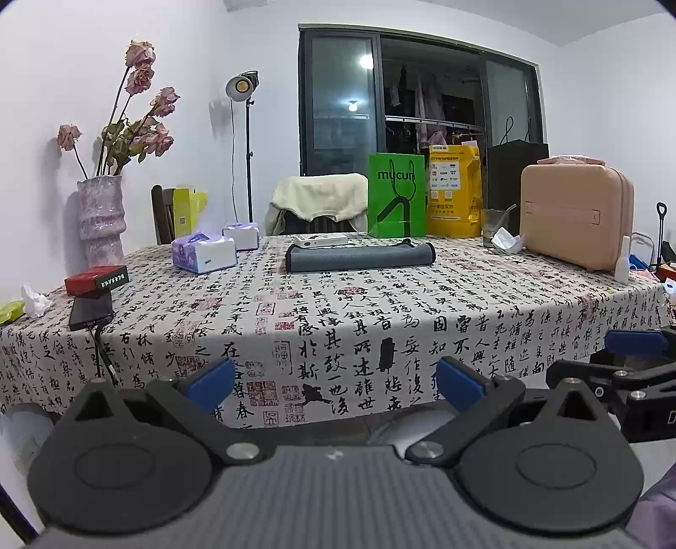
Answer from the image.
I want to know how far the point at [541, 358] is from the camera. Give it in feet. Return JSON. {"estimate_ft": 1.3}
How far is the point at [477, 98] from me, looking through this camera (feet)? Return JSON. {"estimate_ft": 10.3}
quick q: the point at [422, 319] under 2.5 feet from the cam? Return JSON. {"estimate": true}
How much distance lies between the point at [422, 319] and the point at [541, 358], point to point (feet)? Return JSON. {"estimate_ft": 0.7}
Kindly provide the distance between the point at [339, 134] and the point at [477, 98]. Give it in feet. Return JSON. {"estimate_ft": 7.1}
